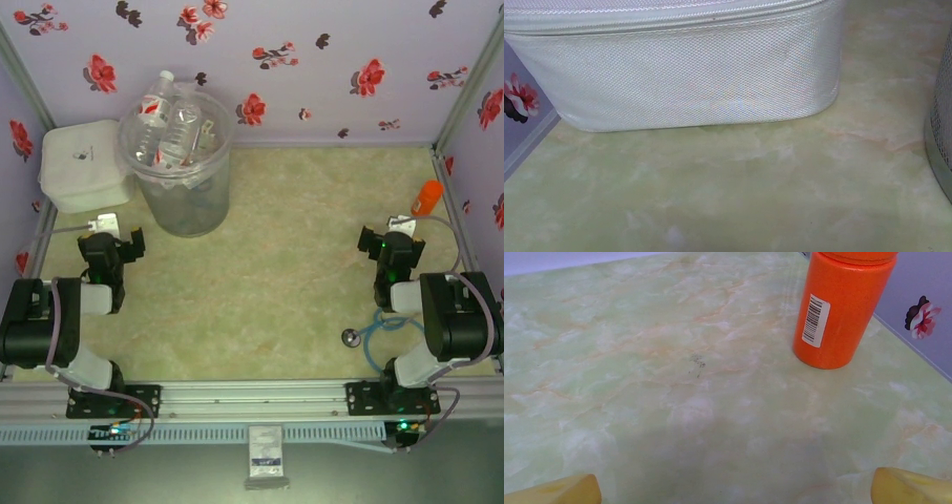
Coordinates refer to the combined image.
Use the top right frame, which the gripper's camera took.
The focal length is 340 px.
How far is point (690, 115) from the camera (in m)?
0.234
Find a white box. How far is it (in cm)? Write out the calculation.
Location: (678, 43)
Edges: (504, 38), (841, 38)
Size in pixels = 841 − 504 = 337 px
Actual size ≈ 20.7 cm
Distance from the camera = focal length × actual size / size in pixels = 340 × 20.7 / 337 = 20.9 cm
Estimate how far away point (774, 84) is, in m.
0.220
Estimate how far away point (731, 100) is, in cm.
22.6
